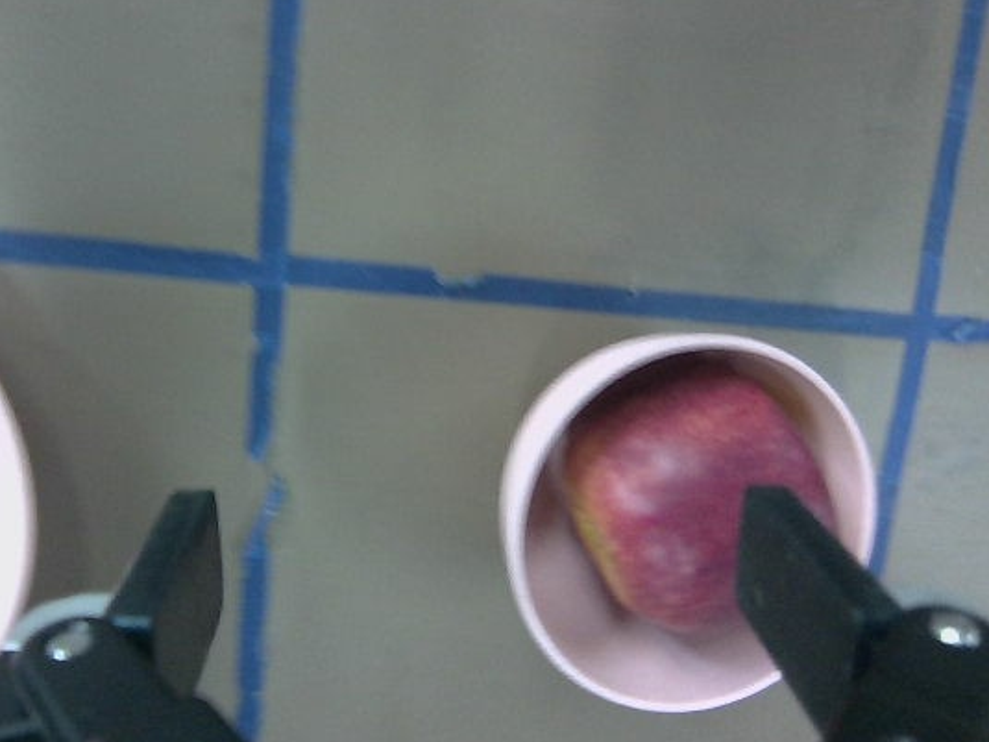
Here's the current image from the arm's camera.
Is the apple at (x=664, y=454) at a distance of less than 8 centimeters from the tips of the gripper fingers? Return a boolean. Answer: false
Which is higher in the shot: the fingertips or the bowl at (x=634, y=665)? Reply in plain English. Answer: In the shot, the fingertips appear higher than the bowl at (x=634, y=665).
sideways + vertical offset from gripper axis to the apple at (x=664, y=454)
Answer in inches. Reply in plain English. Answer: In the tool frame, pointing the fingers straight at the apple at (x=664, y=454) calls for a shift of 2.3 inches to the right and 0.8 inches down.
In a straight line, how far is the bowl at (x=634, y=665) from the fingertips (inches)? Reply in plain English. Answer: The distance separating the bowl at (x=634, y=665) from the fingertips is 5.9 inches.
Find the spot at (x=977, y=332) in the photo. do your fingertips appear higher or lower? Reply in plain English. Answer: In the photo, the fingertips appear lower than the spot at (x=977, y=332).
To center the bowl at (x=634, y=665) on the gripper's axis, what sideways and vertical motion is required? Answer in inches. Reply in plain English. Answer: Aligning the claw with the bowl at (x=634, y=665) in the gripper's frame takes 2.2 inches to the right and 3.8 inches down.
